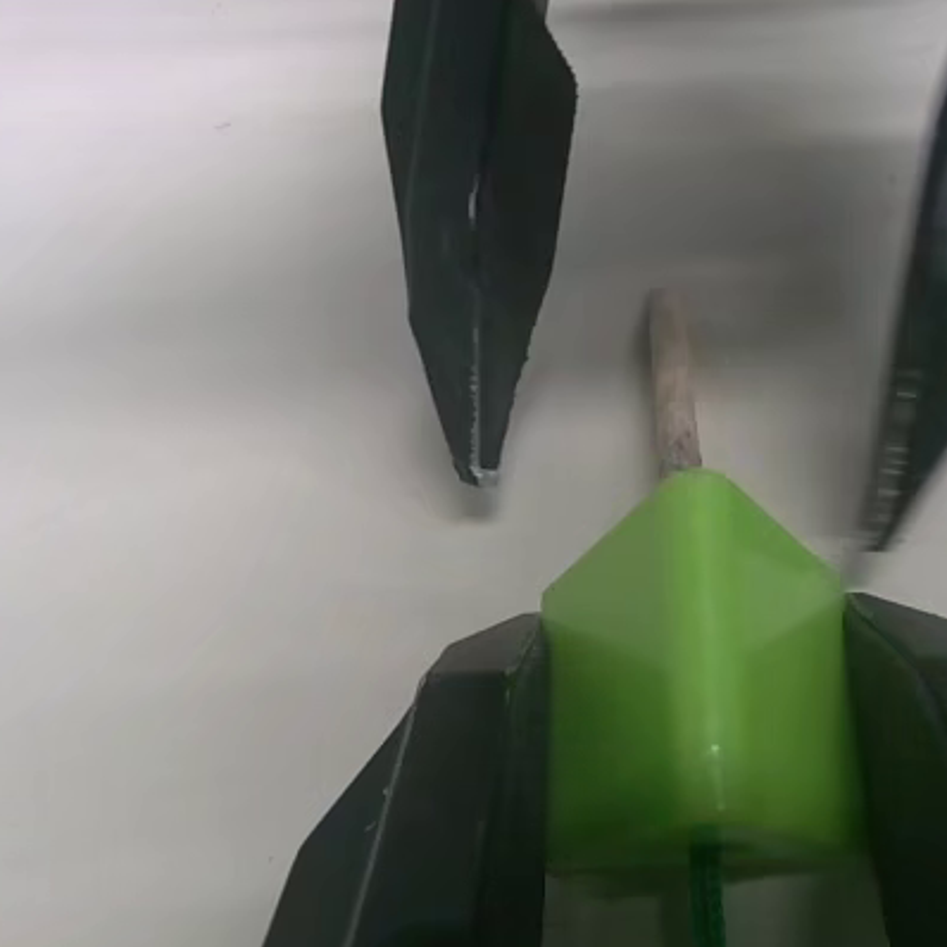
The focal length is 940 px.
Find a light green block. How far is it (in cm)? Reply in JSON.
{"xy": [698, 707], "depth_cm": 7.6}
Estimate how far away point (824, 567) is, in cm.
9.6
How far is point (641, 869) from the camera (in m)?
0.089
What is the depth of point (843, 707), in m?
0.086
